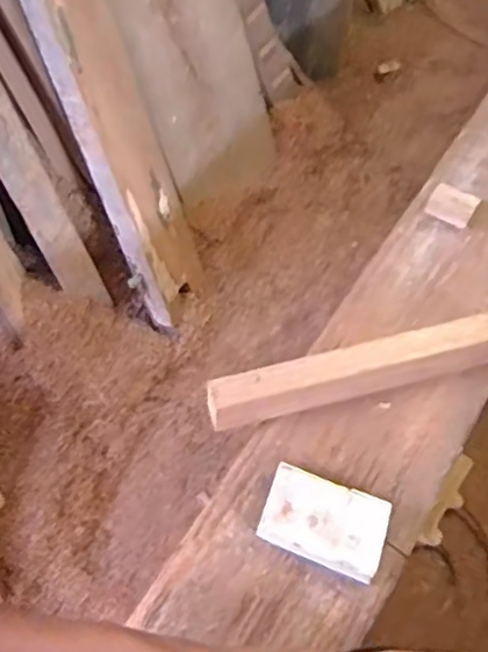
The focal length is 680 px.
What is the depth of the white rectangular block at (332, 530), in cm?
71.9
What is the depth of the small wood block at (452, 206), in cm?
95.4
